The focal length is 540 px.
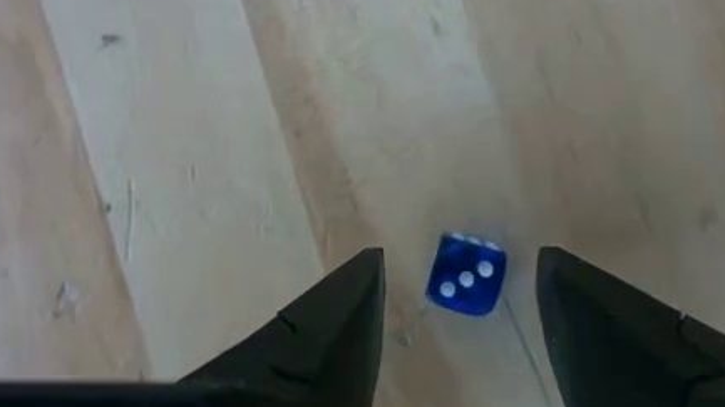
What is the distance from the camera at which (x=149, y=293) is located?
126mm

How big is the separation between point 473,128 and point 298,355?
0.221 ft

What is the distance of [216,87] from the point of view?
12.1 cm

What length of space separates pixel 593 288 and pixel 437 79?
0.056m

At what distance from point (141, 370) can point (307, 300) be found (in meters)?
0.065

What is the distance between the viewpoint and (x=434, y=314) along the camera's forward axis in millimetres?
119

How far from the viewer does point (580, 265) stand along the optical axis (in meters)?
0.093

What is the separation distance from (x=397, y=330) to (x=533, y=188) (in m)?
0.043

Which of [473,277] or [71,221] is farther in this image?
[71,221]

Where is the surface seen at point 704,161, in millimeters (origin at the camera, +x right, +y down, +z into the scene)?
(74, -9, 109)

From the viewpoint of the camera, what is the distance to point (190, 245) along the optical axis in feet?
0.408

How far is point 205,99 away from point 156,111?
0.011 metres

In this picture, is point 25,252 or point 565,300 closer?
point 565,300

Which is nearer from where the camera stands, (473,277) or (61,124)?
(473,277)

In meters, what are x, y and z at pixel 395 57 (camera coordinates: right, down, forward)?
(0.007, -0.032, 0.116)

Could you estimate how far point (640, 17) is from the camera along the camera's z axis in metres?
0.109

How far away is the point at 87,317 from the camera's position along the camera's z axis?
12.8 centimetres

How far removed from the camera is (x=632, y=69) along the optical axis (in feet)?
0.361

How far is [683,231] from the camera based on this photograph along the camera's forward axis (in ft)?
0.363

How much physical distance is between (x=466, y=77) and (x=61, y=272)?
0.327ft

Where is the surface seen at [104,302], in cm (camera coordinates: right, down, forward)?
(-5.7, 2.2, 12.8)
